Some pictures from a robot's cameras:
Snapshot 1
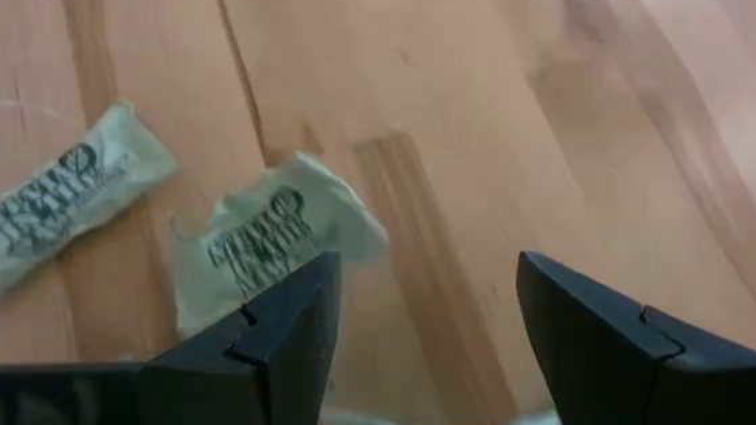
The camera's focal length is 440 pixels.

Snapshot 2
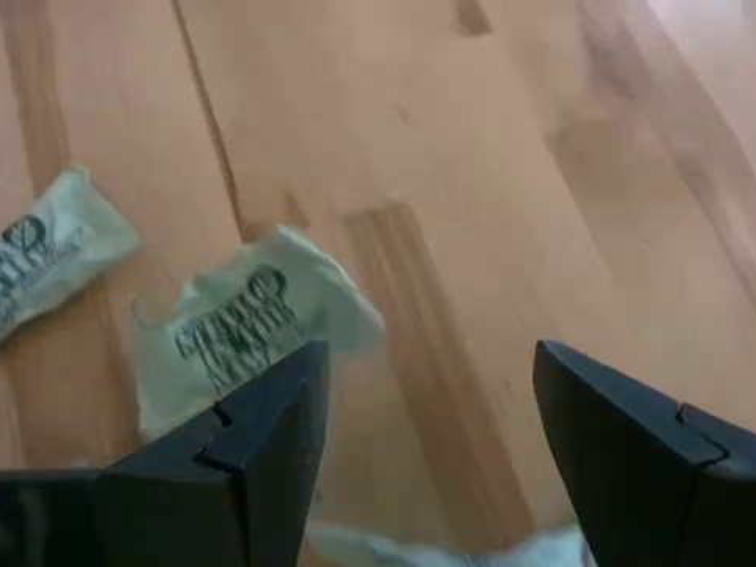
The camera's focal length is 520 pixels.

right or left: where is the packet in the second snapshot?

left

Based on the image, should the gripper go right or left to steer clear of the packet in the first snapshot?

right

